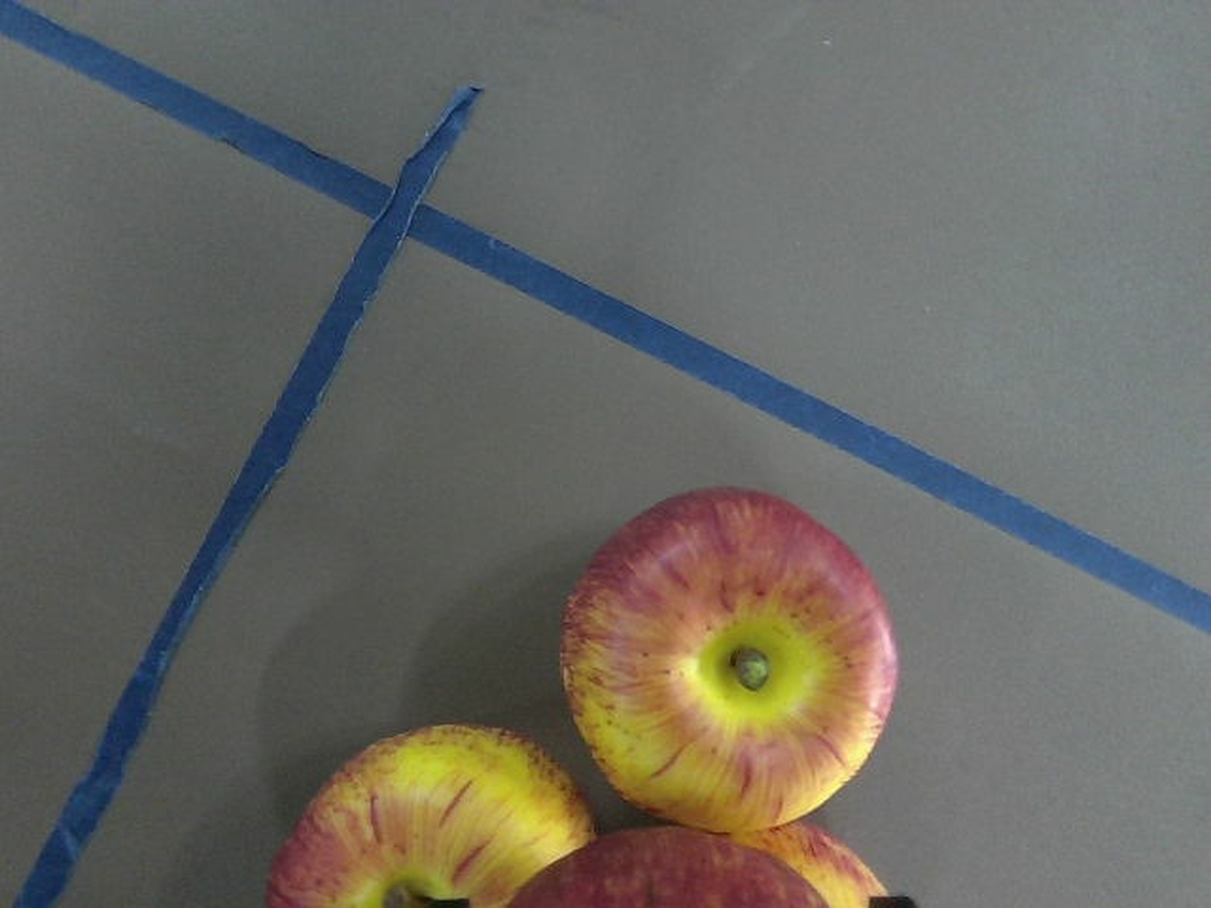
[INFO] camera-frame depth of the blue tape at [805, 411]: 23.5 cm
